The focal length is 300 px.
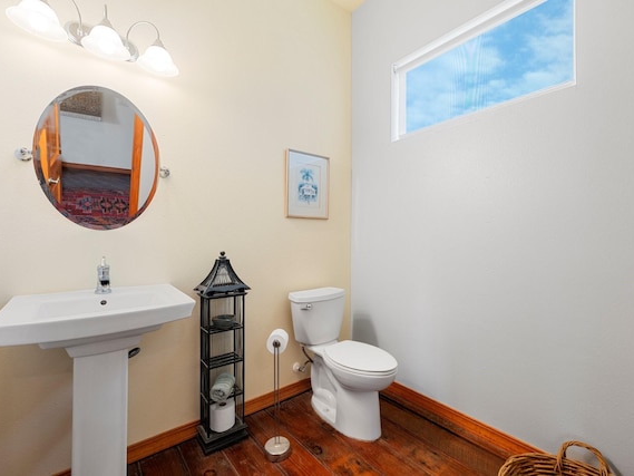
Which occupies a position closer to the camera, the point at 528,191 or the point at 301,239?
the point at 528,191

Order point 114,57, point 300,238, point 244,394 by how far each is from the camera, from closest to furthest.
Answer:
point 114,57
point 244,394
point 300,238

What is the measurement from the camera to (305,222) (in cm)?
214

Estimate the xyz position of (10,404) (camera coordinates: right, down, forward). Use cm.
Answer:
(-126, 68, 122)

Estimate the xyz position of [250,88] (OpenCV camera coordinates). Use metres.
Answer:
(-0.42, -0.93, 1.86)

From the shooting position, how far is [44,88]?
4.18 ft

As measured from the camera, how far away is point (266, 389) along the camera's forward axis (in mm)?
1937

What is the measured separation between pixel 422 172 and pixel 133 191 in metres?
1.66

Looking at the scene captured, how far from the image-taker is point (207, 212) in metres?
1.70

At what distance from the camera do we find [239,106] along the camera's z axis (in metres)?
1.82

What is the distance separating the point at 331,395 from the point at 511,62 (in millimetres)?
2134

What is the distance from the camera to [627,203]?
1193 mm

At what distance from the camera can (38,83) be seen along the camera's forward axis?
126 cm

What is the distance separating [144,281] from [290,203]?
0.98m

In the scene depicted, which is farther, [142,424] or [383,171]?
[383,171]

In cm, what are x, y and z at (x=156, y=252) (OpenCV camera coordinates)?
(-83, 7, 153)

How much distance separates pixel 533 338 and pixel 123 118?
2261mm

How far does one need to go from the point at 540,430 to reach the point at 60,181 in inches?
97.6

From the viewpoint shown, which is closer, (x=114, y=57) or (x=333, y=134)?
(x=114, y=57)

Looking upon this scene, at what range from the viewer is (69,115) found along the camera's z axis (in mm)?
1332

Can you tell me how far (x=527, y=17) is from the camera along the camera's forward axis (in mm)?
1518

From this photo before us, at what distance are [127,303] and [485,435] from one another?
6.29 feet

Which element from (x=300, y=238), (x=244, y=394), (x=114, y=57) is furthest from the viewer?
(x=300, y=238)
